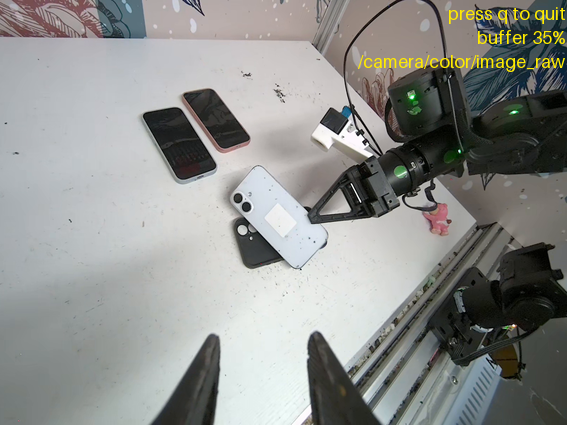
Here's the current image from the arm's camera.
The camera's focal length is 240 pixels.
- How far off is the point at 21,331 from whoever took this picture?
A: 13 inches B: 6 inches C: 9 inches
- C: 9 inches
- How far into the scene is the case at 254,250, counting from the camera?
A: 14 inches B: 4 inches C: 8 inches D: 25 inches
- A: 14 inches
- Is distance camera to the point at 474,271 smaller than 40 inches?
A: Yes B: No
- A: Yes
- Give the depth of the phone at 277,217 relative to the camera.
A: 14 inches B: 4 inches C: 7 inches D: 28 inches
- A: 14 inches
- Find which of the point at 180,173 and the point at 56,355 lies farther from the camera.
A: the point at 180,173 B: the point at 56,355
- A: the point at 180,173
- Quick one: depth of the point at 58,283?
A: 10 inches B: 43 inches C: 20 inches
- A: 10 inches
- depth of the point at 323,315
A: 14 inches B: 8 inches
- A: 14 inches
